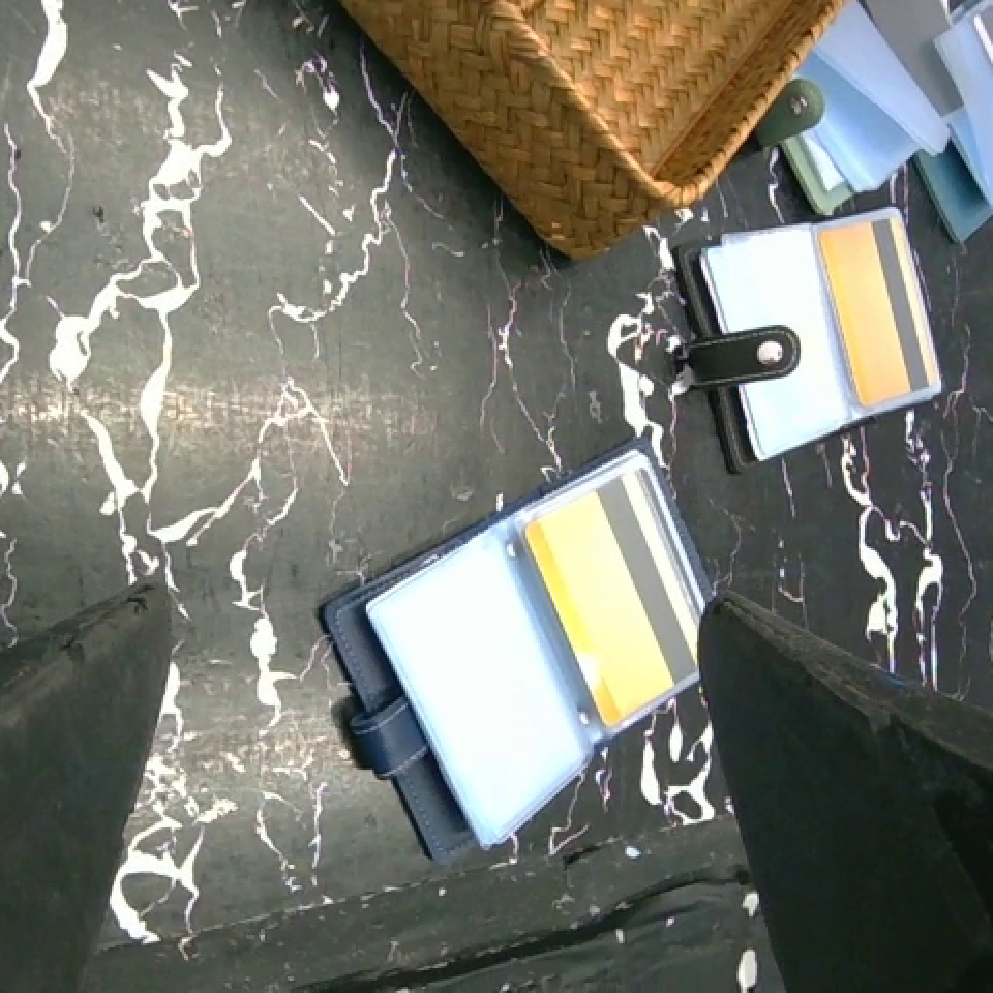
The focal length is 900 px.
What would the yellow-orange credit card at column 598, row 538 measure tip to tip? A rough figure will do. 9 cm
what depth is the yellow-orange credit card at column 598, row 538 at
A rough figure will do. 35 cm
